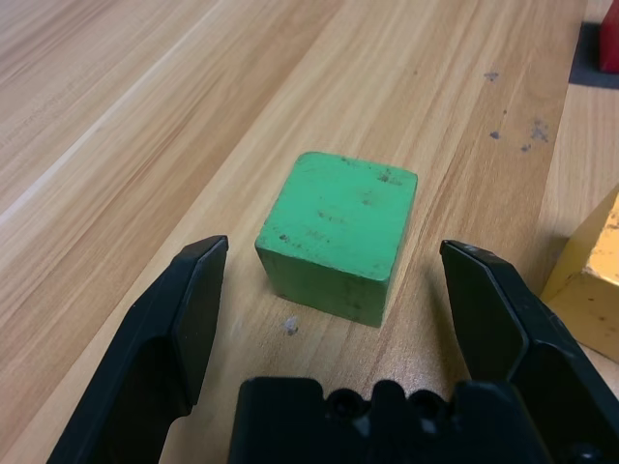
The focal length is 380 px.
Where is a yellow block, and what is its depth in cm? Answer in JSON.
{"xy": [581, 292], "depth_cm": 10.2}
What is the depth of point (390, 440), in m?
0.055
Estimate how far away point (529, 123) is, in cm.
17.3
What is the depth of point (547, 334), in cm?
7.6
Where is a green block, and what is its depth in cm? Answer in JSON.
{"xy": [332, 234], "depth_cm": 10.7}
